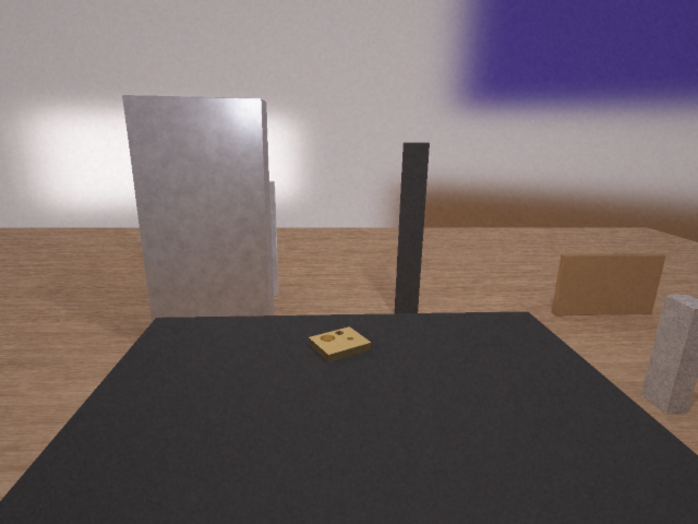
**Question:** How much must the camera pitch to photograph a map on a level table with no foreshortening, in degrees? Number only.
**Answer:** 73

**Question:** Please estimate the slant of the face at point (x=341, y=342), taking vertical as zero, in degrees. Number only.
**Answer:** 90

